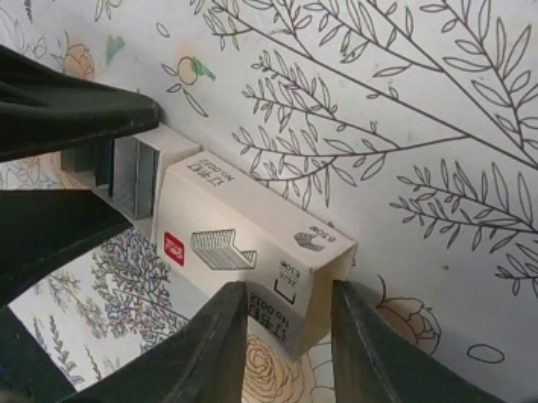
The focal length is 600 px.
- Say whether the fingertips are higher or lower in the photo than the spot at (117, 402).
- Higher
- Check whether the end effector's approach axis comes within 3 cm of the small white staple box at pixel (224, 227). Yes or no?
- Yes
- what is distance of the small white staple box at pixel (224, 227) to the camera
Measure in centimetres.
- 15 cm
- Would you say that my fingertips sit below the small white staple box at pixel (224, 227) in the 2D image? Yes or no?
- Yes
